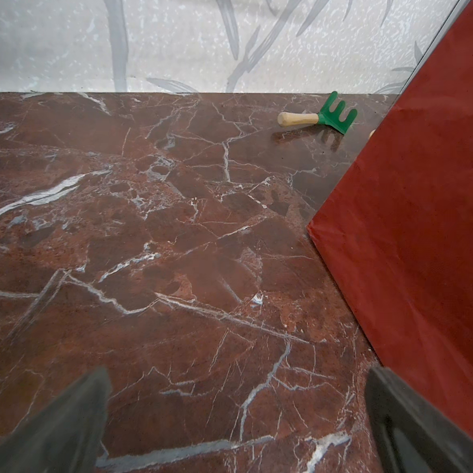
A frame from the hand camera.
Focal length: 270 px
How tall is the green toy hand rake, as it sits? Roughly 2.4 cm.
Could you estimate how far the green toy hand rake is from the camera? Roughly 51.6 cm.
